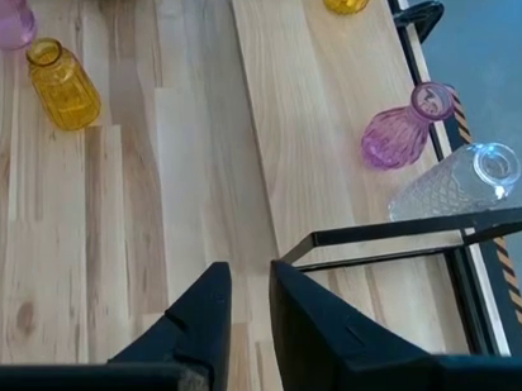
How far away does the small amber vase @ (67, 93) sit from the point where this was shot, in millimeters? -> 444 millimeters.
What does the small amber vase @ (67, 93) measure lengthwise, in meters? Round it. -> 0.11 meters.
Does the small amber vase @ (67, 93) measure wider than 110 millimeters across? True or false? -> False.
